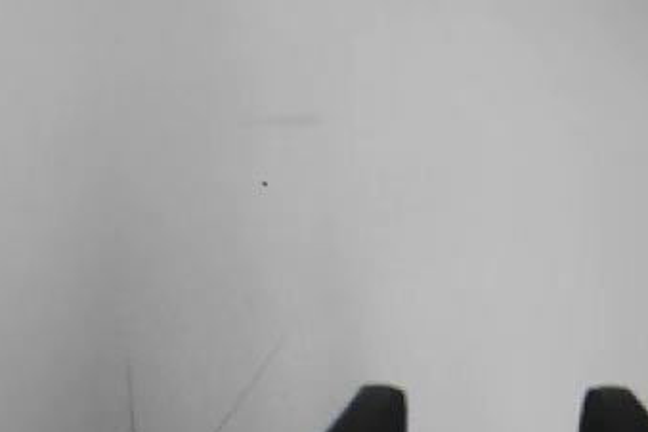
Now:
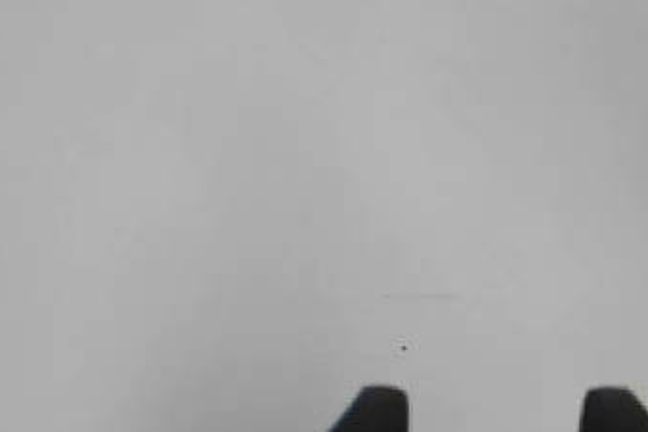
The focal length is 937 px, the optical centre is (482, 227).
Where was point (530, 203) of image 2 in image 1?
[402, 2]
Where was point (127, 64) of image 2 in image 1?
out of view
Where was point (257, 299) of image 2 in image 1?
[82, 135]
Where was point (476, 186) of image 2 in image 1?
out of view
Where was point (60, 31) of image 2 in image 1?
out of view
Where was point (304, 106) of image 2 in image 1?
out of view
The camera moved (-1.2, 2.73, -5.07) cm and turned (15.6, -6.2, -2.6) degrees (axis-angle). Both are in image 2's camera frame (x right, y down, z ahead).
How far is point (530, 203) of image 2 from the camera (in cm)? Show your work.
Match in image 1: (402, 2)
Lens distortion: small
Corrected for the turn = (402, 2) rotated by (-15.6, 6.2, 2.6) degrees = (509, 261)
Parallax in y = 261 - 203 = 58 px
Pixels from centre = 261 - 227 = 34 px
Depth = (focal length * move down - pixels from centre * move ahead) / parallax = (937 * 2.73 - 34 * (-5.07)) / 58 = (2558.01 - (-172.38)) / 58 = 2730.39 / 58 = 47.1 cm
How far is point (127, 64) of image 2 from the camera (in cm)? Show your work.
Match in image 1: out of view, so can't triangulate
Depth ~ 51.8 cm
